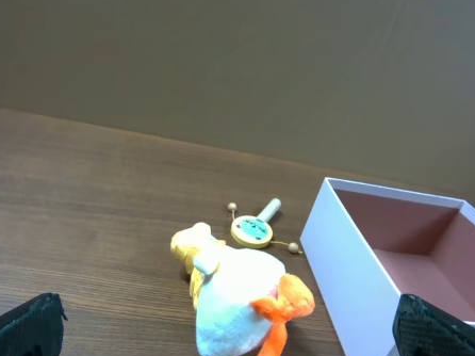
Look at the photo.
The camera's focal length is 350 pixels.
> Please report the left/right offset of the plush duck at <249, 297> from the gripper. In m, please.
0.013 metres right
> What forward advance puts the fingertips level with the plush duck at <249, 297> in m?
0.109 metres
